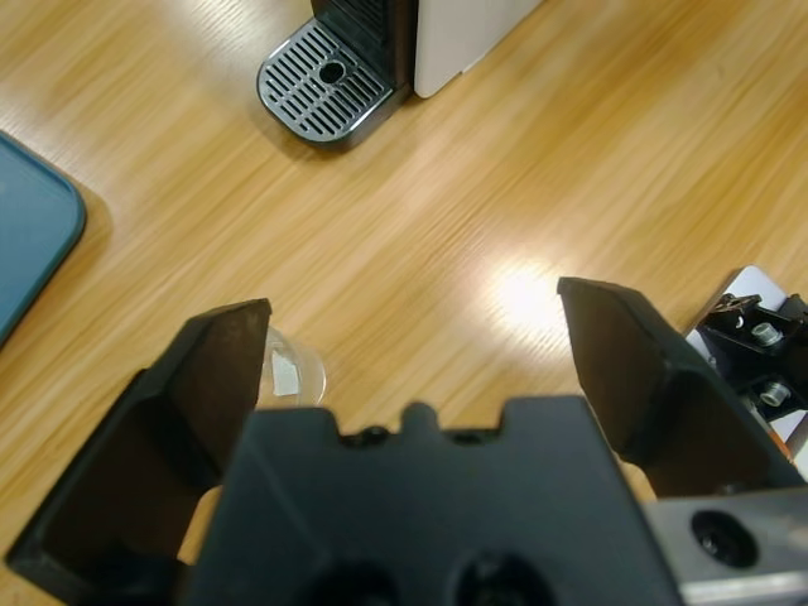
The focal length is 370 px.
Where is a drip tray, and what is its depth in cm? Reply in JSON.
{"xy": [318, 87], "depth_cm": 27.1}
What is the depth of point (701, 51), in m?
0.317
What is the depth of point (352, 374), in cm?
28.0
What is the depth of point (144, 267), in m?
0.280
